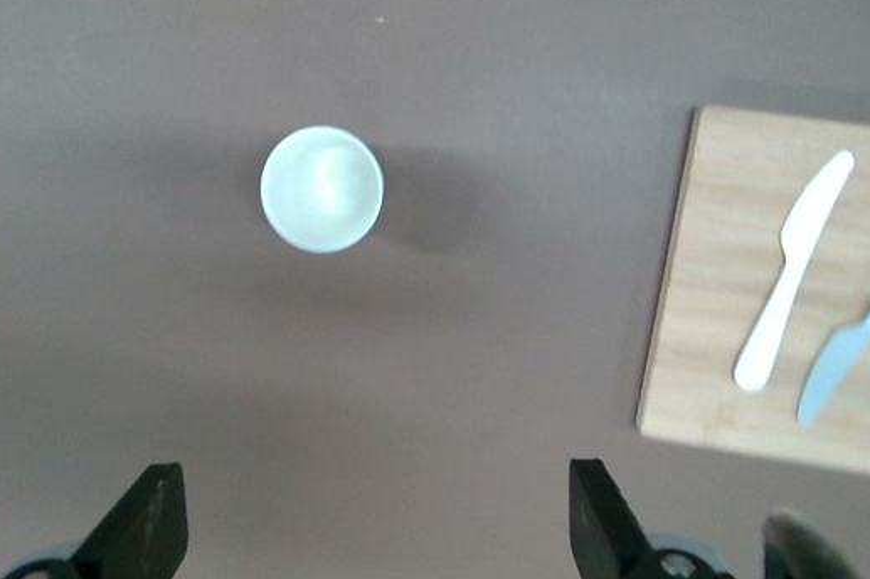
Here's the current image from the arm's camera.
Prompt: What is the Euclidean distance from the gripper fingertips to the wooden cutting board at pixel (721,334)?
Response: 368 millimetres.

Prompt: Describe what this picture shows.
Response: Seen from above, a round white cup-like object sits on a grey-brown surface, with a wooden board holding a white knife and part of a light blue utensil on the right, and dark gripper fingers along the bottom edge.

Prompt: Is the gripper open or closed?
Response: Open

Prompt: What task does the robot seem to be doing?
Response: The gripper seems to be getting ready to pick up or move one of the items on the table.

